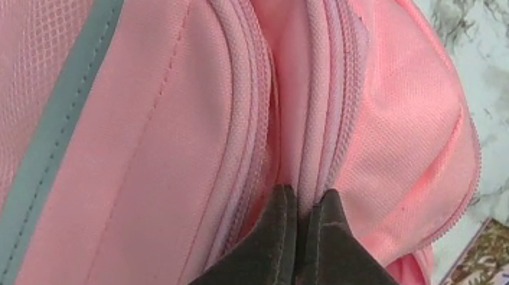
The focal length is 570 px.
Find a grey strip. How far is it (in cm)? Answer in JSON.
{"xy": [33, 180], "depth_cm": 16.0}
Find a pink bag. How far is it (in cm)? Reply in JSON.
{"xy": [120, 46], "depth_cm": 15.2}
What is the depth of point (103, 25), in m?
0.152
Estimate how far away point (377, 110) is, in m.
0.151
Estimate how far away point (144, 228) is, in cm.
15.3
